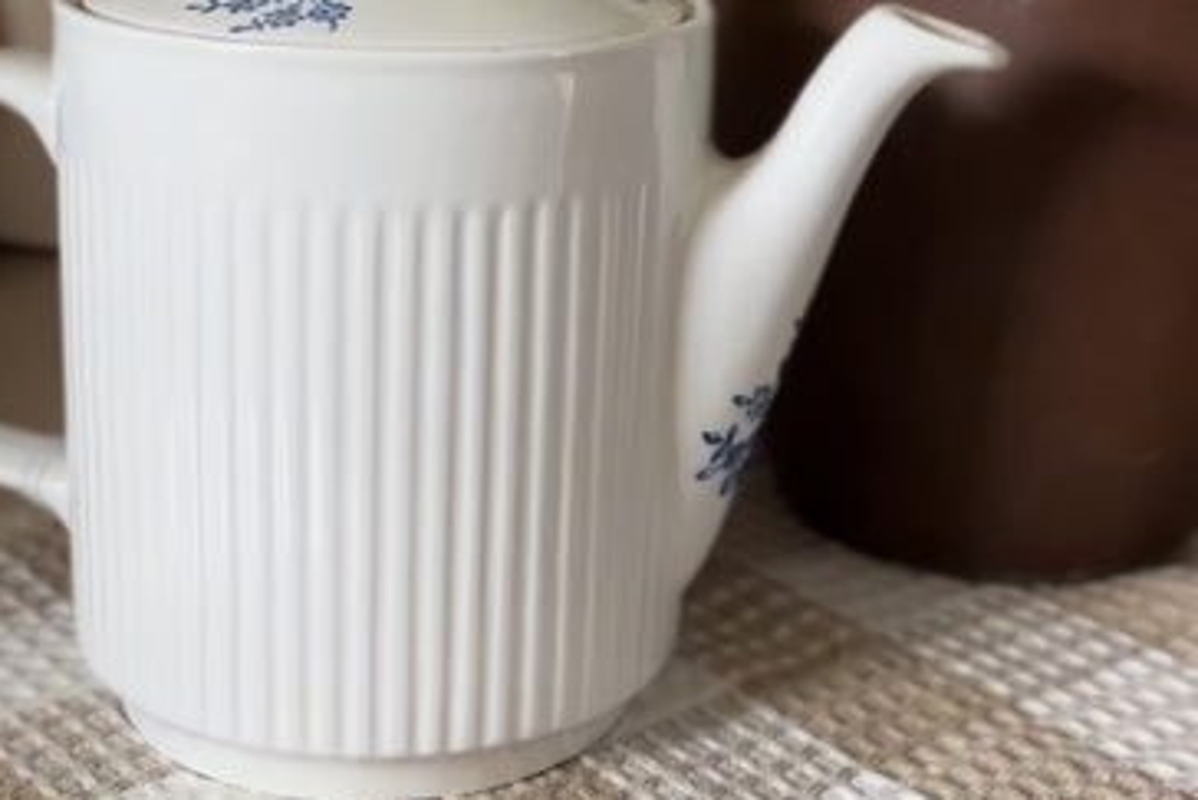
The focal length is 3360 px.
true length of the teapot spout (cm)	12.2
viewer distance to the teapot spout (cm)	67.2
